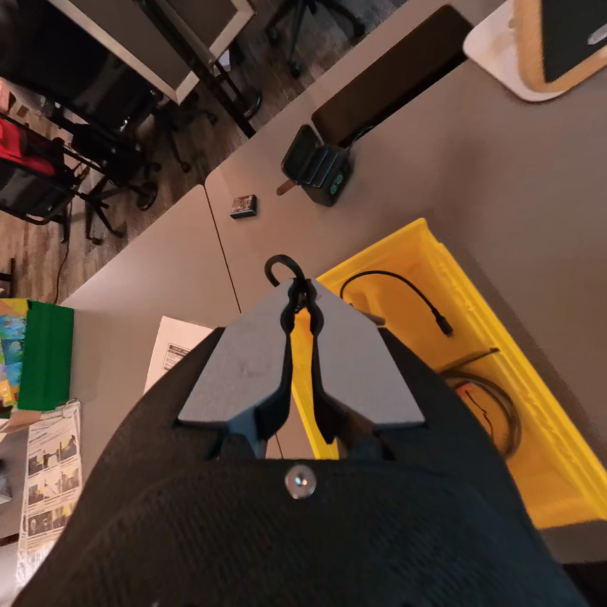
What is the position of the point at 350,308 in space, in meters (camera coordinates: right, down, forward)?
(0.019, 0.002, 0.106)

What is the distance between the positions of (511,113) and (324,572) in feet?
1.609

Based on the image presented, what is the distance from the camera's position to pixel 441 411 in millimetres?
67

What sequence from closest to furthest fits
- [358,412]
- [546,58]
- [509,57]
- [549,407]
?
[358,412], [549,407], [546,58], [509,57]

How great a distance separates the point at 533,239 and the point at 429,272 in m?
0.120

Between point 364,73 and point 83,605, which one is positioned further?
point 364,73

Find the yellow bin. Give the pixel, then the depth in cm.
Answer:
(492,328), 22.6 cm

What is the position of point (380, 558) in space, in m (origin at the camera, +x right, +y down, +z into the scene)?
(0.012, 0.041, 0.041)

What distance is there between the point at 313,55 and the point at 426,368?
6.733 ft

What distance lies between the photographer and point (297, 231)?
1.482 ft

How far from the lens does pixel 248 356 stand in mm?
83

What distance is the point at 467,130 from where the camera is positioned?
353mm

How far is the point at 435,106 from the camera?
1.237 feet

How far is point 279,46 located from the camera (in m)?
1.650

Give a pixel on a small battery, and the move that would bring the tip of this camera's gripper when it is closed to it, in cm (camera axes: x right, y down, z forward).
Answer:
[243,207], offset (-11.7, -17.4, 34.8)

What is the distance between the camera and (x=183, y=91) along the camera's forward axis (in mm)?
557

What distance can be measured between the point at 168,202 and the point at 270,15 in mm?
1451

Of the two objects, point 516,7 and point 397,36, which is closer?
point 516,7

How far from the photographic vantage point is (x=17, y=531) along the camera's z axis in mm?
698

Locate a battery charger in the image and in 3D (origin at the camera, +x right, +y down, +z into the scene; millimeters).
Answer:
(323, 170), at (30, -200, 384)
